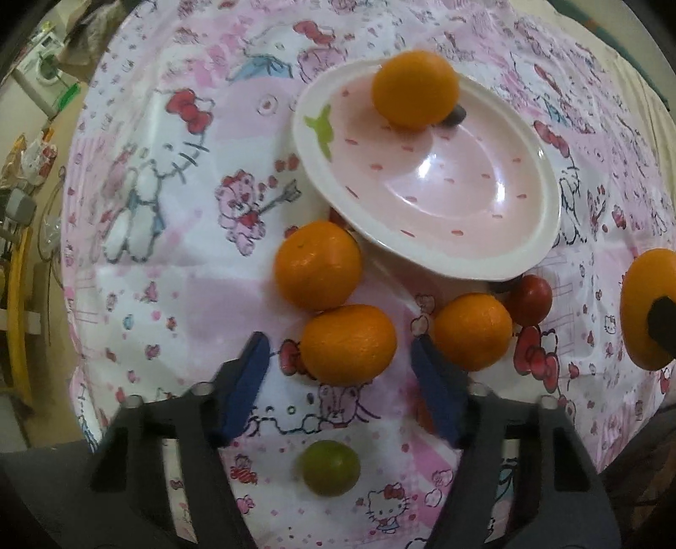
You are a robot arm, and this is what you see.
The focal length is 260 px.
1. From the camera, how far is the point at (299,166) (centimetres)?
14.8 centimetres
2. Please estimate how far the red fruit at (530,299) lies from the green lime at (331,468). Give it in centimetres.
14.1 centimetres
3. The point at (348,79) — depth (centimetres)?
15.9 centimetres
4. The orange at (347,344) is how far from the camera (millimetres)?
104 millimetres
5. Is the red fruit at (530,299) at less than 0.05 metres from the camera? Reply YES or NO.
NO
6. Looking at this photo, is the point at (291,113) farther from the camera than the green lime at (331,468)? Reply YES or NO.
YES
